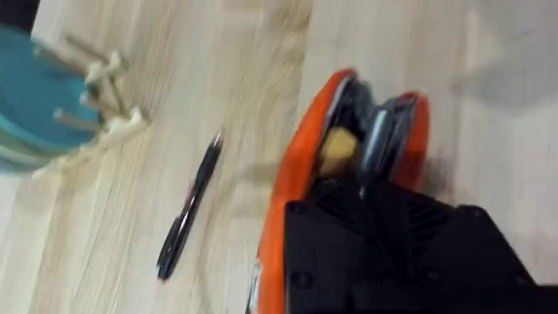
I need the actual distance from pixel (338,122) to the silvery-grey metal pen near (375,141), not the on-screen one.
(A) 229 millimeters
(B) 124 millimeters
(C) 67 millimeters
(C) 67 millimeters

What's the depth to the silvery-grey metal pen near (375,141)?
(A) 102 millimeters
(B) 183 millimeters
(B) 183 millimeters

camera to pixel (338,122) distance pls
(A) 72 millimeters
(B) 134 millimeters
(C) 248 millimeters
(C) 248 millimeters

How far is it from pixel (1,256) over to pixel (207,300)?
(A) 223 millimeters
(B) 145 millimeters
(A) 223 millimeters

